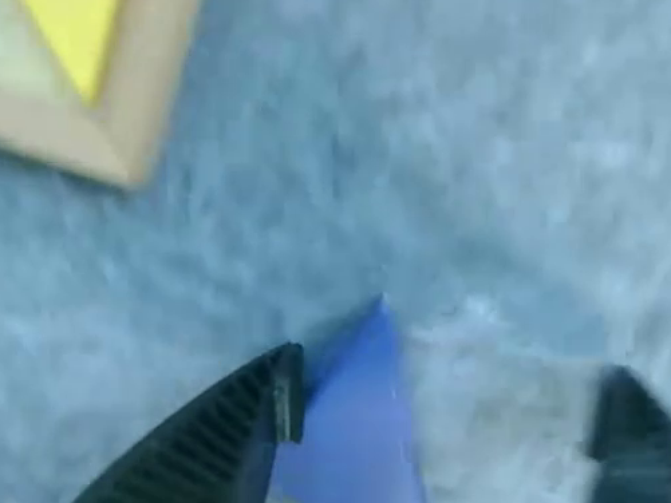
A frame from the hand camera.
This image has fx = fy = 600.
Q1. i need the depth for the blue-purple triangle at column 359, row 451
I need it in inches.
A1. Roughly 5 inches from the viewpoint.

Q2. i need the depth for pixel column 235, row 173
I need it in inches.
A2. 4 inches.

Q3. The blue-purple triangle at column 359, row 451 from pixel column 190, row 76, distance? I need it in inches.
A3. The distance is about 3 inches.

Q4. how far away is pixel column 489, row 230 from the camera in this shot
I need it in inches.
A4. It's about 4 inches away.

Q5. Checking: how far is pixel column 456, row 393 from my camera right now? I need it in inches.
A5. Looks like 5 inches.

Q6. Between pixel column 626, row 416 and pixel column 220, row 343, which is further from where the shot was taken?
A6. Pixel column 220, row 343 is further.

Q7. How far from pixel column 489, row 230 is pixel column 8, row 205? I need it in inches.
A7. It's about 4 inches.

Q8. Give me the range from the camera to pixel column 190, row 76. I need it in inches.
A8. About 4 inches from the camera.

